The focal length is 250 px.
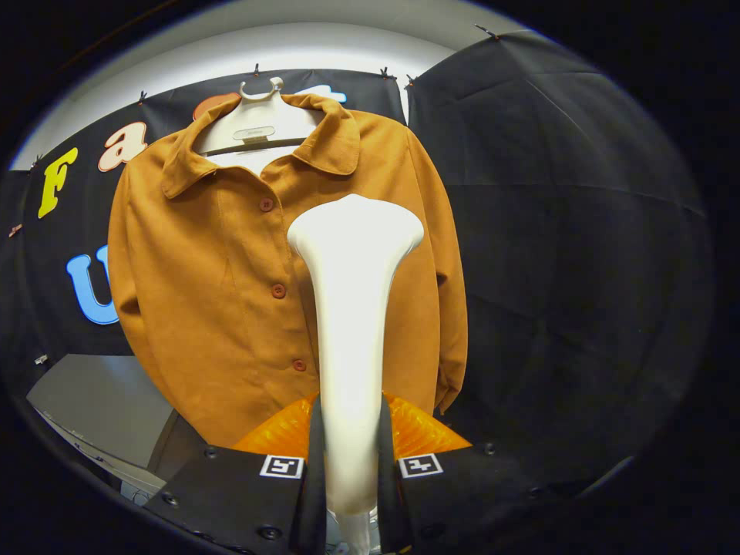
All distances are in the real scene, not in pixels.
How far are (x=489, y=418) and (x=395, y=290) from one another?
0.758m

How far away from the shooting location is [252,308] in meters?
0.240

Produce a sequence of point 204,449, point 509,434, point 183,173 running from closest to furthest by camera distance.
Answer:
point 204,449 < point 183,173 < point 509,434

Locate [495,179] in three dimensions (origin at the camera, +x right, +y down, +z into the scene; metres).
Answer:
(0.378, -0.335, 0.636)

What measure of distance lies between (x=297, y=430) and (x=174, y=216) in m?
0.265

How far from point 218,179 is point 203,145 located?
73 mm

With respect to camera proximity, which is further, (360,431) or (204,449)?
(360,431)

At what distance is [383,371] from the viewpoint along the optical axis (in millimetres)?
287

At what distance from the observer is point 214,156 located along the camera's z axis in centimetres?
21.7

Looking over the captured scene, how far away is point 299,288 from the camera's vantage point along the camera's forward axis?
249mm

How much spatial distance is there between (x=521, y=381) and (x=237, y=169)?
81.8 cm

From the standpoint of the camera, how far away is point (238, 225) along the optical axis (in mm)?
225

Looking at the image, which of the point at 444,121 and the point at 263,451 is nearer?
the point at 263,451

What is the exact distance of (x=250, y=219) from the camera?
22.8cm

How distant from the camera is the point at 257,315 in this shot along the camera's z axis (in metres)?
0.242

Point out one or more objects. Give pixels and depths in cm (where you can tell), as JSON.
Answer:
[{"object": "brown shirt", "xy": [216, 292], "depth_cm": 22.9}, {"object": "steamer", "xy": [352, 309], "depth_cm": 12.2}, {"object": "white hanger", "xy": [259, 124]}]

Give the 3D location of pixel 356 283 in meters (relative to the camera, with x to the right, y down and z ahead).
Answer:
(-0.007, 0.003, 0.126)

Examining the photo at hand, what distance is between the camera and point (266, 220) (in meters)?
0.232
